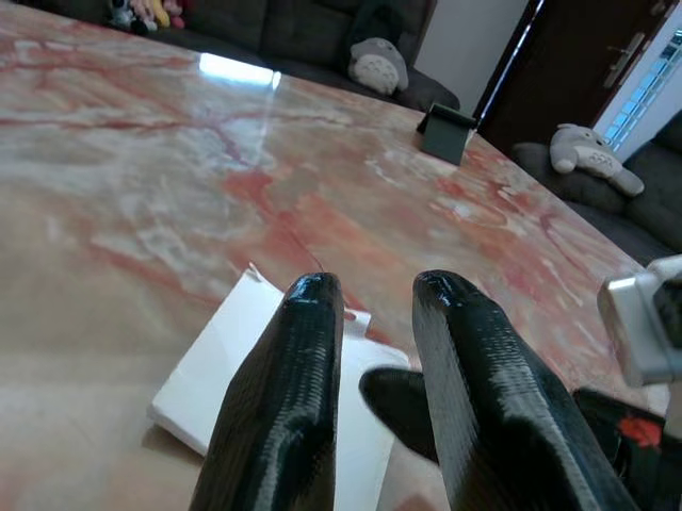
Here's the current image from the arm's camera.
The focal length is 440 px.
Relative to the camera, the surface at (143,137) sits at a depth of 401 mm.
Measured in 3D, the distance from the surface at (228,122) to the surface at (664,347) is 462 mm.
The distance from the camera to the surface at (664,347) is 154 mm.
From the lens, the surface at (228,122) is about 495 mm away.
